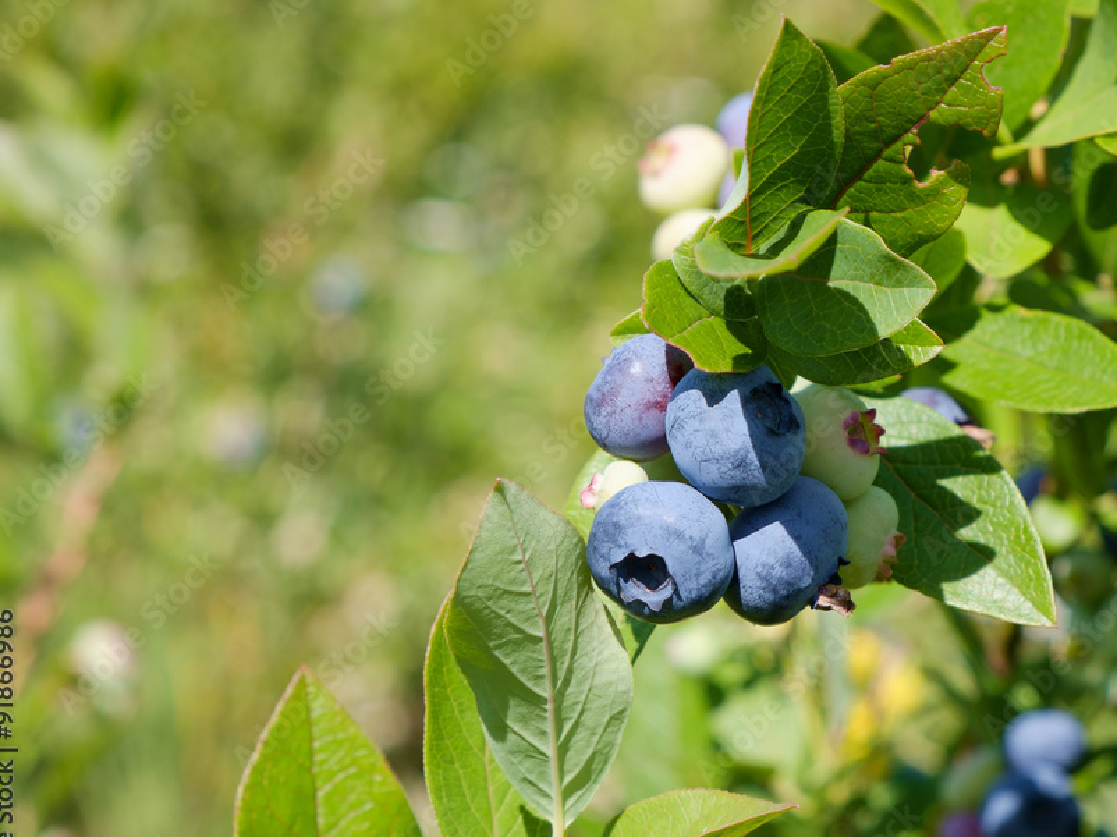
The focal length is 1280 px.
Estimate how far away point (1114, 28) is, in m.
0.154
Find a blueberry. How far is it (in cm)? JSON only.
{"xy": [660, 550], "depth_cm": 12.6}
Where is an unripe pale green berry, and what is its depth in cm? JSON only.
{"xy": [840, 440], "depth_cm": 13.7}
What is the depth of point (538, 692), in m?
0.136
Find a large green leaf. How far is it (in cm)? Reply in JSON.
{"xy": [541, 653], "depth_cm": 13.3}
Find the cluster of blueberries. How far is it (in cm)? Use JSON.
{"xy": [731, 490], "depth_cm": 12.8}
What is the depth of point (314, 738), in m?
0.146
